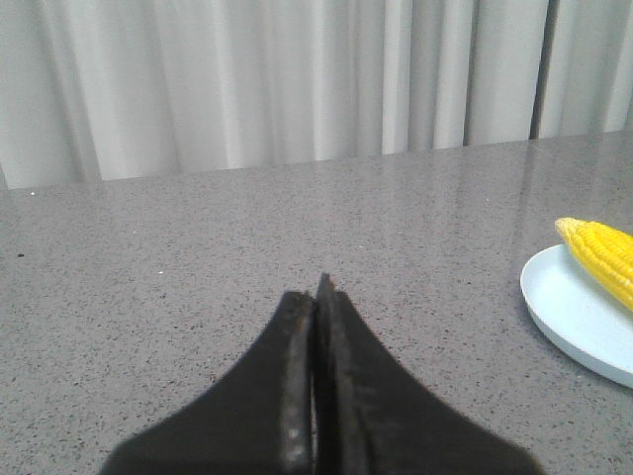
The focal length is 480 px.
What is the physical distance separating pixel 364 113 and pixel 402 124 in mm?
60

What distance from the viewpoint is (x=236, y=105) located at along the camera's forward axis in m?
0.695

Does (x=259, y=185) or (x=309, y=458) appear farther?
(x=259, y=185)

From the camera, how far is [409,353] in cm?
35.5

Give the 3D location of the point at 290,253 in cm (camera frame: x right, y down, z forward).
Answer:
(-2.8, 3.9, 49.3)

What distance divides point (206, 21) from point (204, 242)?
31.6 centimetres

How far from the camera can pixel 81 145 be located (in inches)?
28.04

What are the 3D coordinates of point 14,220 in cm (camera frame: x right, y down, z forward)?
(-37.0, 0.6, 59.7)

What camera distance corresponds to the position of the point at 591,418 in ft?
0.977

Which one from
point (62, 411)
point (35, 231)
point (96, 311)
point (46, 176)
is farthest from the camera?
point (46, 176)

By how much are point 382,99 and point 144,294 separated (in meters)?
0.463

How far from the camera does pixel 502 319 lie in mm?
386

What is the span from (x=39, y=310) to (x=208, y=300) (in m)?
0.147

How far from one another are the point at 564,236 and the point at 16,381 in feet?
1.488

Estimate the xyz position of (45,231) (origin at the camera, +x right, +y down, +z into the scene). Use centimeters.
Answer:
(-31.6, 1.8, 56.8)

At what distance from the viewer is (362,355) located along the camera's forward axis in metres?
0.088

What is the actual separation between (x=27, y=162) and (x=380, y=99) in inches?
20.31

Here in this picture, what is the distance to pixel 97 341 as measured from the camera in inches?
15.11

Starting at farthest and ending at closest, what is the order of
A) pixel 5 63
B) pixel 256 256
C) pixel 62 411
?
pixel 5 63, pixel 256 256, pixel 62 411

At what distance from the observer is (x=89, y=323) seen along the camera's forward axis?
0.405m

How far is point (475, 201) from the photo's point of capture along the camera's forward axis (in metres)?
0.587

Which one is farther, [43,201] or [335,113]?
[335,113]

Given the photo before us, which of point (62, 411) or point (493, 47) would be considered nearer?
point (62, 411)
